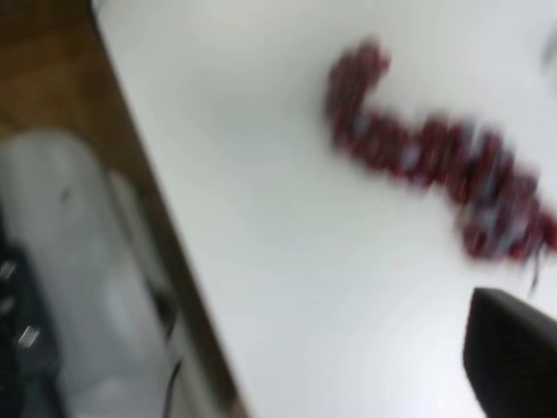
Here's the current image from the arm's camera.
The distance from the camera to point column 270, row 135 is 432 mm.
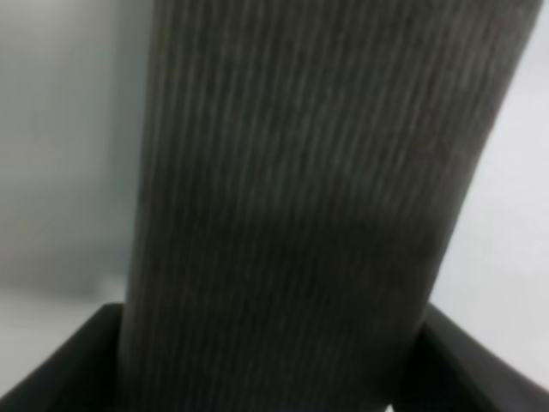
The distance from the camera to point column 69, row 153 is 110 mm.
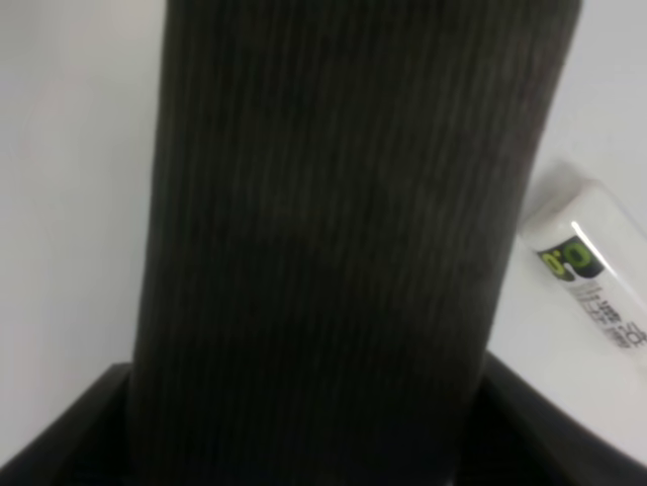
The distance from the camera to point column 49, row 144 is 325 mm.
